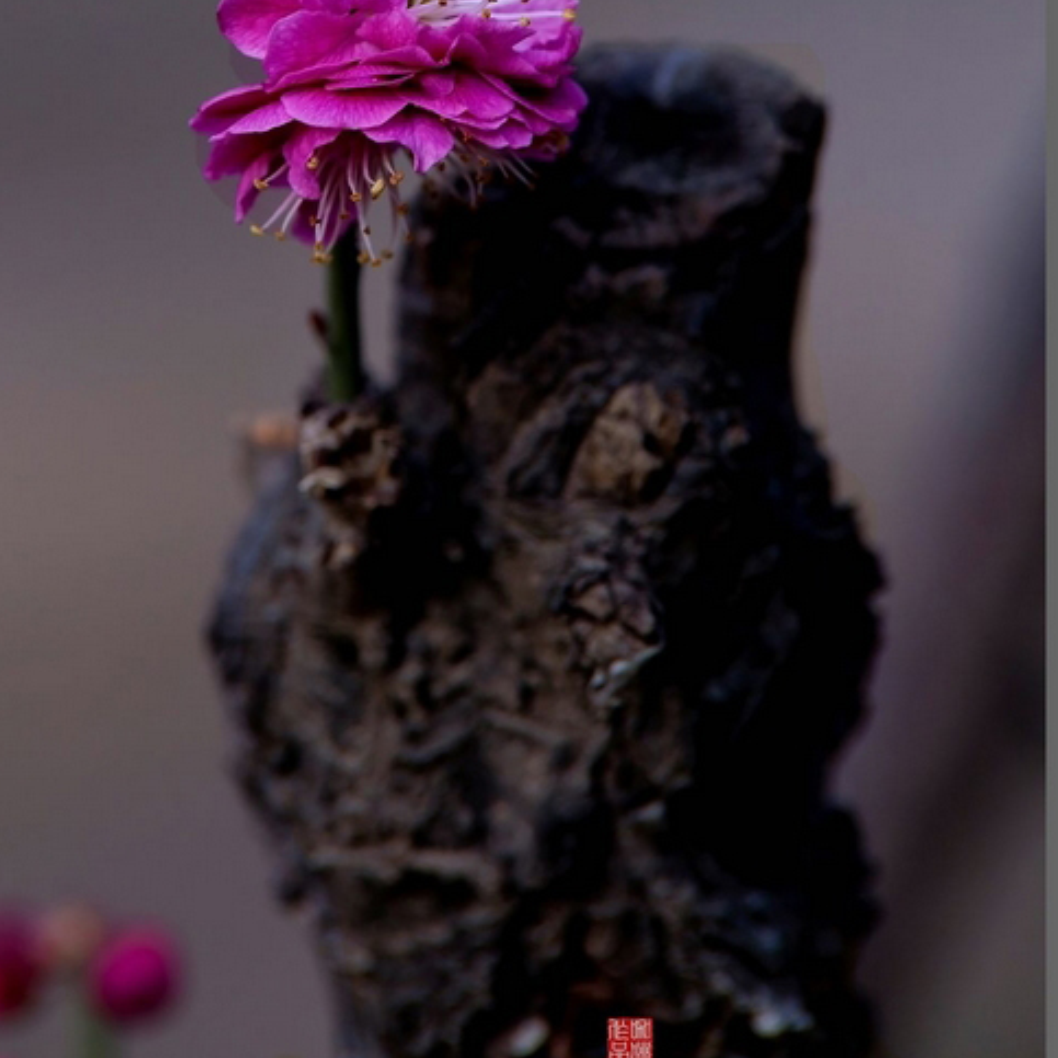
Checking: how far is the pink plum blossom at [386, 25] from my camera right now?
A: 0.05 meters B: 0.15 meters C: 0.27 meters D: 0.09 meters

B

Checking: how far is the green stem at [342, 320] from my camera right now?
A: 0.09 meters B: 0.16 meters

B

